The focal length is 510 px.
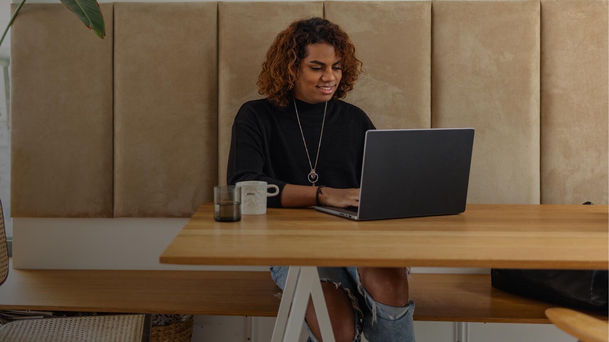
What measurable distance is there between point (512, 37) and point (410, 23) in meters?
0.43

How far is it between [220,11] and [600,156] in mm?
1690

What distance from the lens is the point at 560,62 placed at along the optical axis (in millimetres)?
2121

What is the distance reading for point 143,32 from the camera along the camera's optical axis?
2125 mm

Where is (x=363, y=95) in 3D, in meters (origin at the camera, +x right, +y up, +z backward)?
(0.25, 0.31, -2.14)

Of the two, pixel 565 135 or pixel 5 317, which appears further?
pixel 565 135

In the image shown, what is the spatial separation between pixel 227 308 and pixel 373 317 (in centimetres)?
58

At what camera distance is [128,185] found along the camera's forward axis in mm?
2143

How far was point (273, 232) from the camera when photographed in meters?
1.11

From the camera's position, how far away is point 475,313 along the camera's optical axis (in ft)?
5.47

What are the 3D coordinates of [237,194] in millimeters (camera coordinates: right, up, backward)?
(-163, -58, -1255)

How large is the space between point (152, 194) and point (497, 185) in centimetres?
144

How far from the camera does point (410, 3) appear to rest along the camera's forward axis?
2115mm

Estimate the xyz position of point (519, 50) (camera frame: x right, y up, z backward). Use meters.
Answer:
(0.89, 0.50, -2.12)

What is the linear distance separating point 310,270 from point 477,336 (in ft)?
4.36

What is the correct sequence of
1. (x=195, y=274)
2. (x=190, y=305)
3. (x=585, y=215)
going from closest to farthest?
(x=585, y=215) < (x=190, y=305) < (x=195, y=274)

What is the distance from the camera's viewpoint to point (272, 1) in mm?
2137

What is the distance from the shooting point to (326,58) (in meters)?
1.80

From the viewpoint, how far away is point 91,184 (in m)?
2.15

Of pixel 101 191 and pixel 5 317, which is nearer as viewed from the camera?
pixel 5 317

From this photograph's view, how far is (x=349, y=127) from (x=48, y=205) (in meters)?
1.30

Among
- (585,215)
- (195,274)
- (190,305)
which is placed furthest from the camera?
(195,274)

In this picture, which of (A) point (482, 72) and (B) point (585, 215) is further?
(A) point (482, 72)
